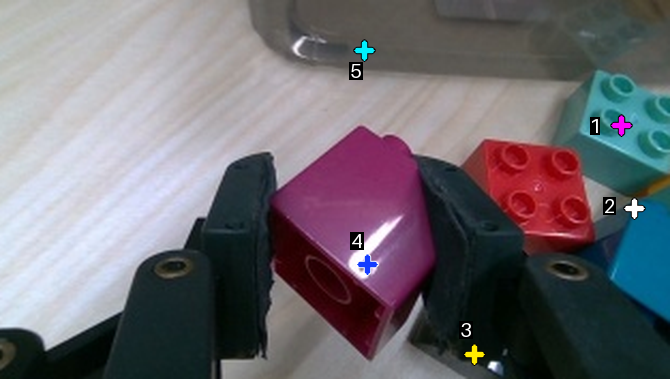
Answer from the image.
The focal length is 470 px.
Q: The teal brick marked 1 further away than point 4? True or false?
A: true
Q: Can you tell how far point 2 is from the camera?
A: About 137 mm.
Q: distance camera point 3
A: Around 82 mm.
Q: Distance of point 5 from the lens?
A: Looks like 163 mm.
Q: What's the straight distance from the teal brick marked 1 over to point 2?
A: roughly 38 mm
